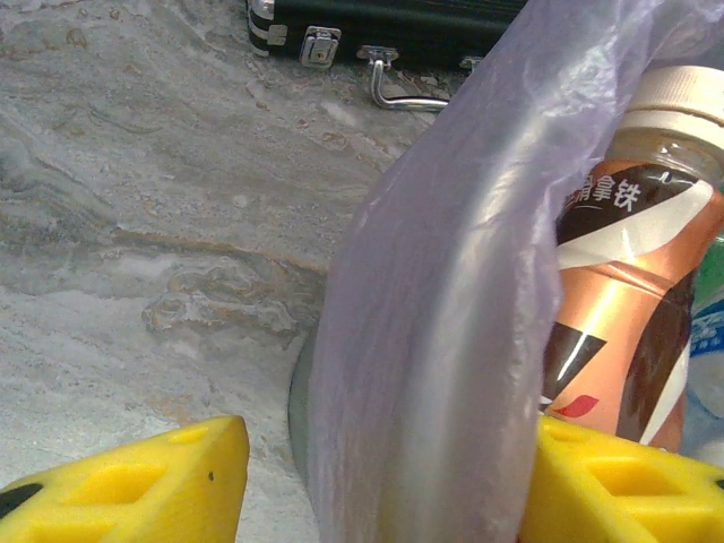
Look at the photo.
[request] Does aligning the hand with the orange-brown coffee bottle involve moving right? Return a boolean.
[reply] True
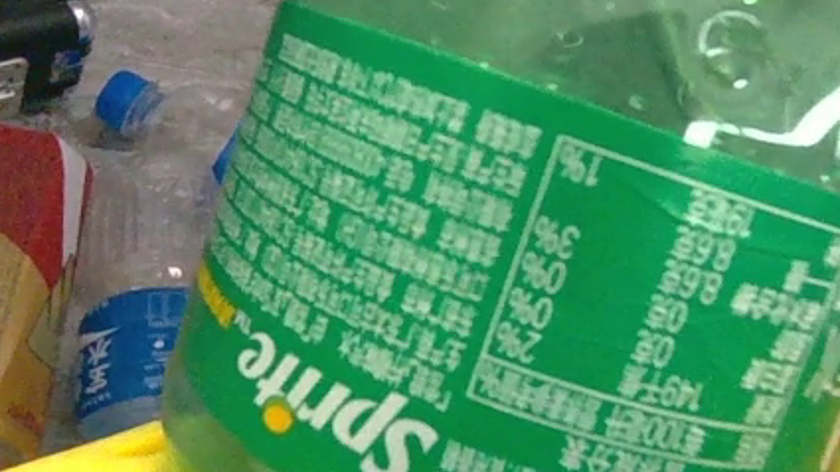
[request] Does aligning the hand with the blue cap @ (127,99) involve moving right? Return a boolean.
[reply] False
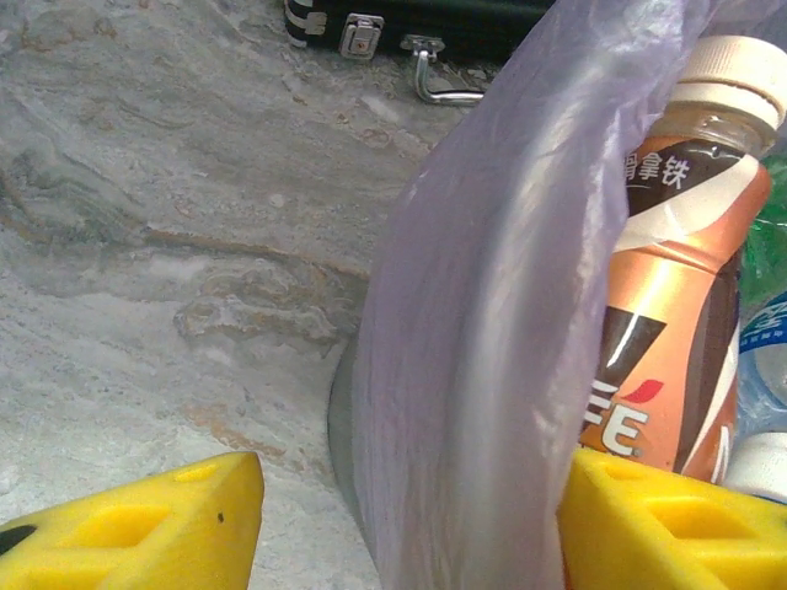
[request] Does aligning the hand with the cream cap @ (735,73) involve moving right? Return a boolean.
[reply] True
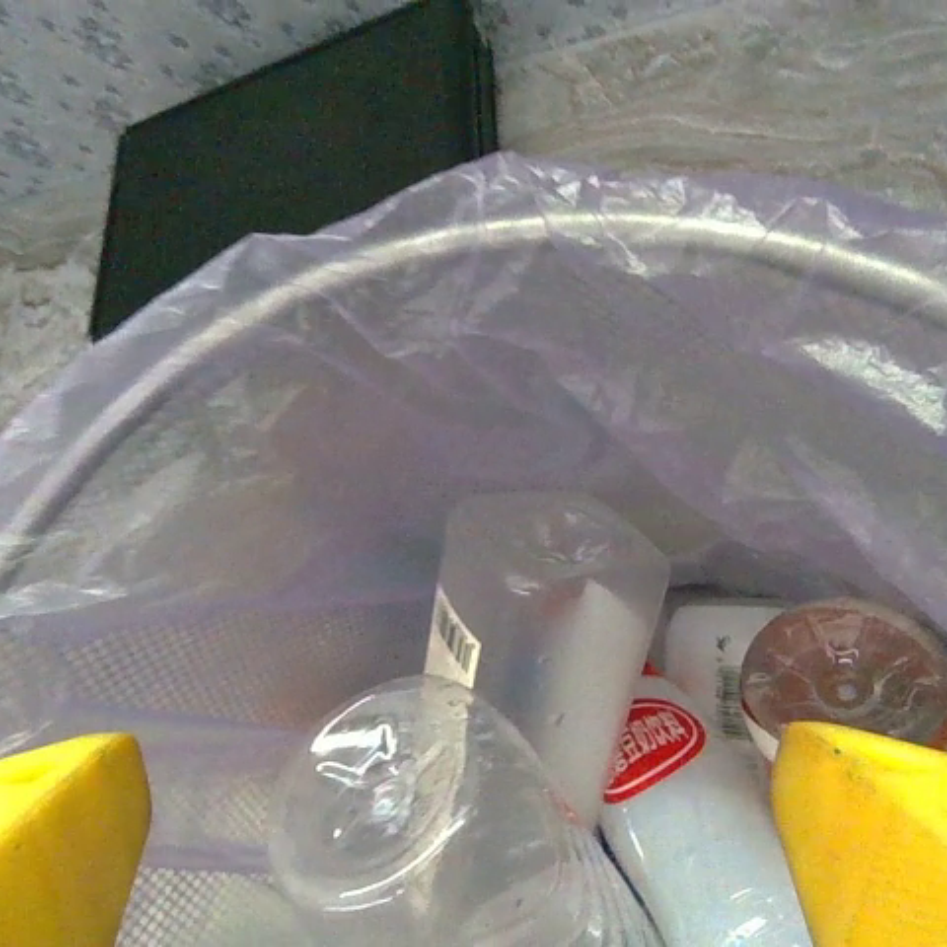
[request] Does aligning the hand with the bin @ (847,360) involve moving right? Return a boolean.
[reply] True
